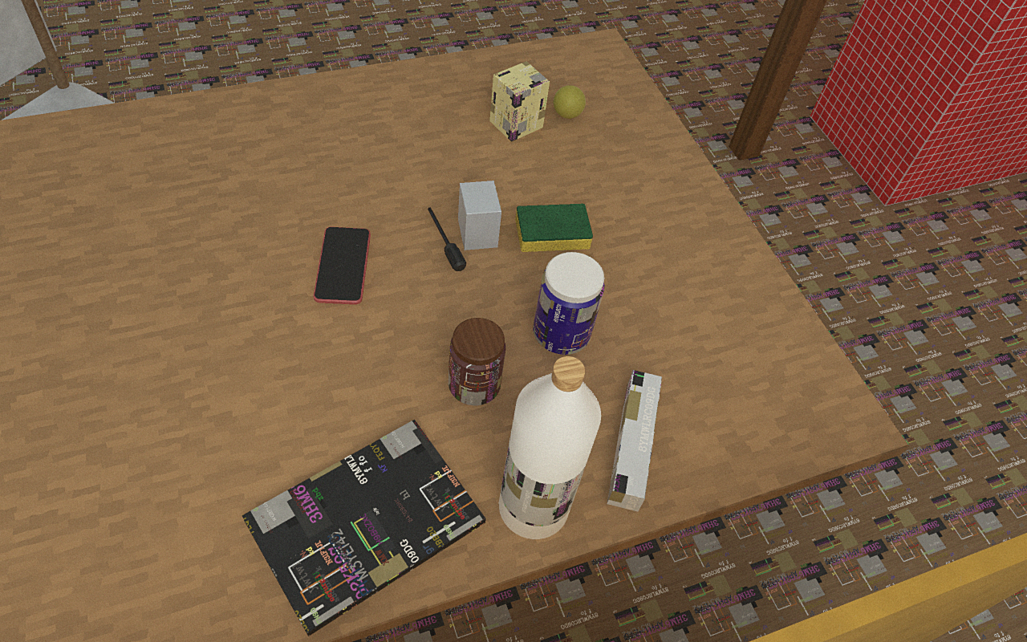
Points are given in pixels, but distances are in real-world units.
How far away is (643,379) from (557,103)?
1.876 feet

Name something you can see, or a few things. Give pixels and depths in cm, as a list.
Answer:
- book (362,524): 98.1 cm
- phone (343,266): 121.7 cm

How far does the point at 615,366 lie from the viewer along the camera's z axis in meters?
1.164

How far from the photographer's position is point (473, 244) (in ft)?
4.130

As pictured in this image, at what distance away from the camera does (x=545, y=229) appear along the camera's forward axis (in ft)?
4.155

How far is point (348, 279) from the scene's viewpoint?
120.3 cm

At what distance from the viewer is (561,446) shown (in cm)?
81.5

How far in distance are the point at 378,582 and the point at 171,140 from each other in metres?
0.827

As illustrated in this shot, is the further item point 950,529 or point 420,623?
point 950,529

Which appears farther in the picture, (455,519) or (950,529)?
(950,529)

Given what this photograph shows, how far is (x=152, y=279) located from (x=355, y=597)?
0.561 m

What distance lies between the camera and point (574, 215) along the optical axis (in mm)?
1289

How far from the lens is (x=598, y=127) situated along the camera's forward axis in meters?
1.463

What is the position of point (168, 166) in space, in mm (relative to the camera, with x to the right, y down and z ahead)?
(-549, -246, 1317)

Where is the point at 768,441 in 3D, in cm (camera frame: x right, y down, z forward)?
(34.3, 16.3, 111.3)

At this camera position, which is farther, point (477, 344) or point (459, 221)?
point (459, 221)

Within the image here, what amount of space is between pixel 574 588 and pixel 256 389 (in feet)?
3.537

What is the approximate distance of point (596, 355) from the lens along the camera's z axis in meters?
1.173
